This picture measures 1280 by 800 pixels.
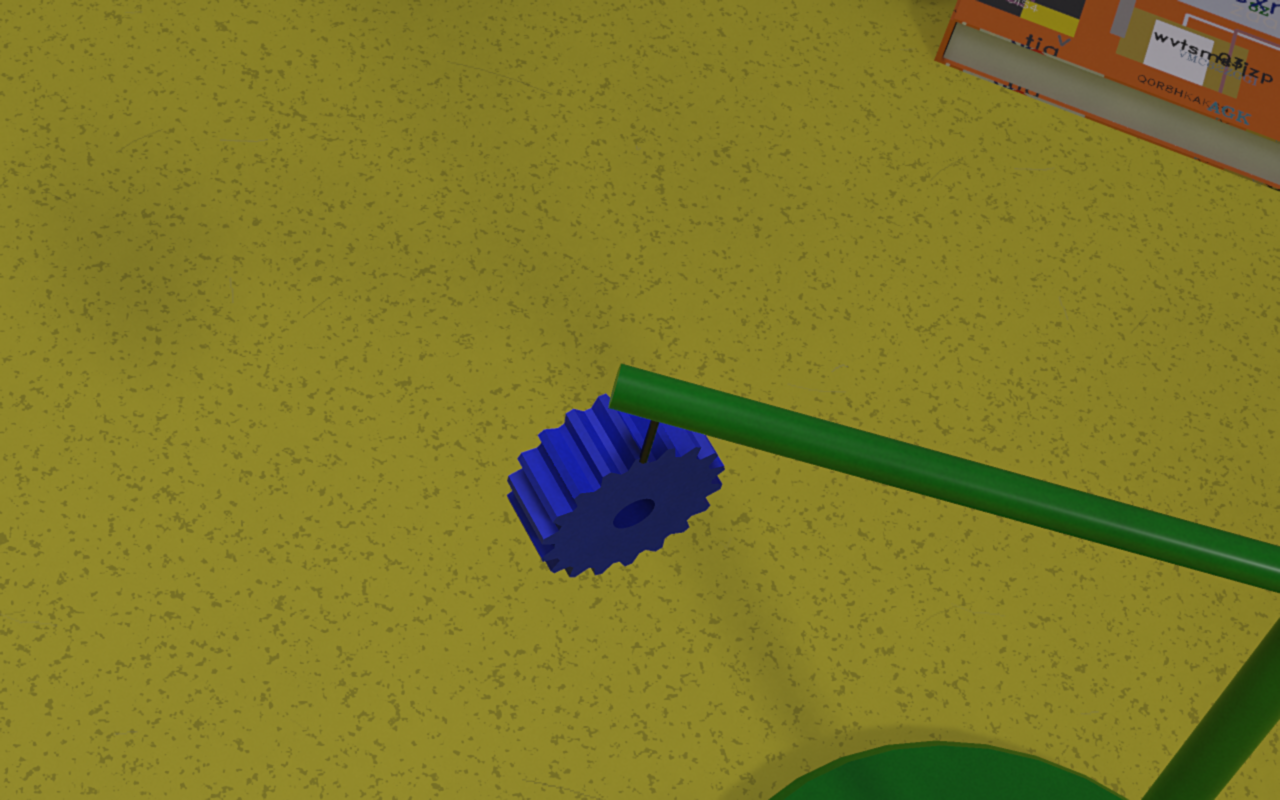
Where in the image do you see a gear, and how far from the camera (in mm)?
(609, 489), 383 mm

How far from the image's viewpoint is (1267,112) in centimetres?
72.4

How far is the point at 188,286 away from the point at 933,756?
9.44 inches

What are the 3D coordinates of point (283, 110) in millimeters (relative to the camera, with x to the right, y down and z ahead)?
(-106, -86, 672)

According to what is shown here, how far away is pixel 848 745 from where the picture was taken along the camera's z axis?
57.5 centimetres

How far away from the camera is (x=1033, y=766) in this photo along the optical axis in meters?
0.564

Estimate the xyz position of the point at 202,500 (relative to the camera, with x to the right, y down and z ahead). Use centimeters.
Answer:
(-11.3, 2.6, 58.4)

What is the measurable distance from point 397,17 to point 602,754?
26.1 centimetres

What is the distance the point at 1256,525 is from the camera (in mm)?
644

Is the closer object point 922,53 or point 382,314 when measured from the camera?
point 382,314

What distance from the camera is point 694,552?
60.2cm

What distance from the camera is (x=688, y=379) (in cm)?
63.8

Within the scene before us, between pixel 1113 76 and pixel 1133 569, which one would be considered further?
pixel 1113 76

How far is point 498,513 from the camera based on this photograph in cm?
59.8

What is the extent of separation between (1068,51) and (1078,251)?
0.071 meters

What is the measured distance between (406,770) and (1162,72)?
34.7 cm

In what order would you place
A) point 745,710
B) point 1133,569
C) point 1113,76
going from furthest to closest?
1. point 1113,76
2. point 1133,569
3. point 745,710

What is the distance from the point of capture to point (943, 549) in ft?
2.028
